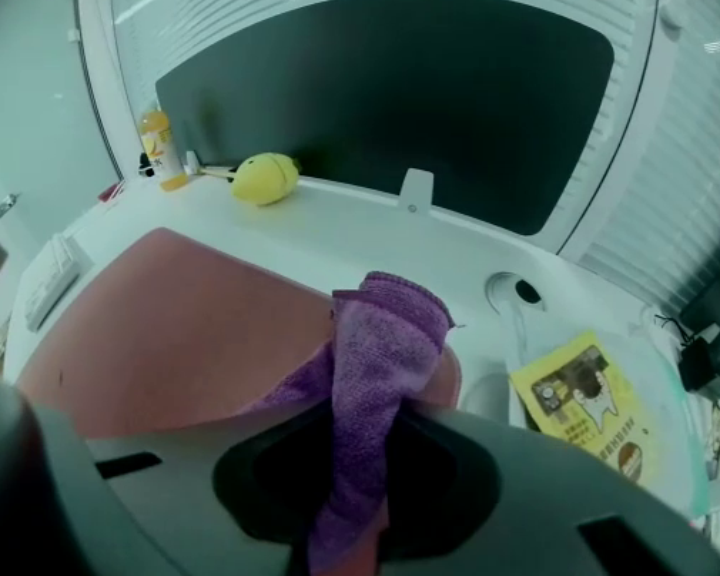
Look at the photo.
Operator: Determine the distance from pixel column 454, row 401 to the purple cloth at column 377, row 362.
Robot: Roughly 0.074 m.
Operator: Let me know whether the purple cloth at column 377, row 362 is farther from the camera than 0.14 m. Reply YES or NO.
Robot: NO.
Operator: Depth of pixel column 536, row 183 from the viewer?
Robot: Roughly 0.179 m.
